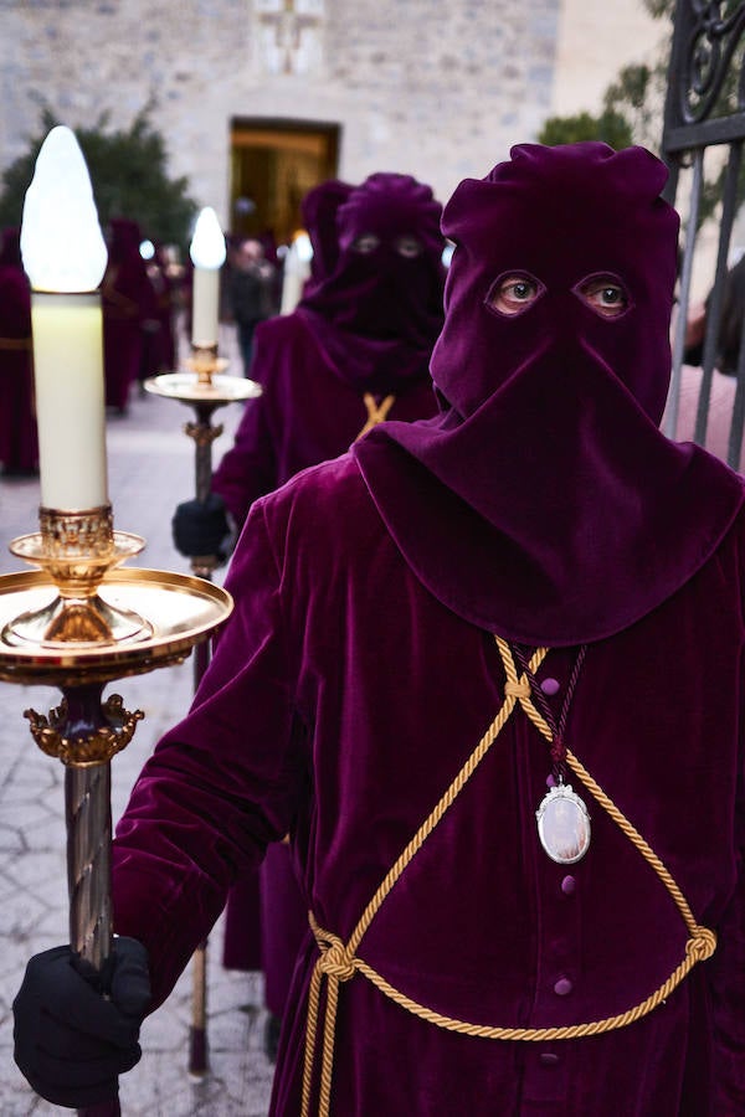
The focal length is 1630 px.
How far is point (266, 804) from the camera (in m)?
1.633
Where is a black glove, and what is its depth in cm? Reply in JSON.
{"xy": [81, 1023], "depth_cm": 128.3}
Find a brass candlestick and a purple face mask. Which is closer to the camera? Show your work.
Brass candlestick: pixel (205, 435), depth ≈ 260.6 cm
Purple face mask: pixel (559, 269), depth ≈ 154.4 cm
Comparison: 154.4 < 260.6
Closer: purple face mask
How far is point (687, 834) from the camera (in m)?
1.596
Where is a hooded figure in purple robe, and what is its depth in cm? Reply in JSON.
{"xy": [319, 422], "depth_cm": 302.5}
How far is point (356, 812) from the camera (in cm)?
157.3
